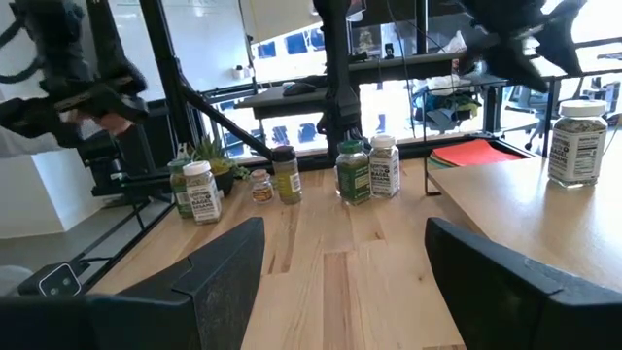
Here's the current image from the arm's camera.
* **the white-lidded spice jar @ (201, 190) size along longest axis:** 4 inches
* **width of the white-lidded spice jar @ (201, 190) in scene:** 2 inches
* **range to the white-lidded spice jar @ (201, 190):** 22 inches
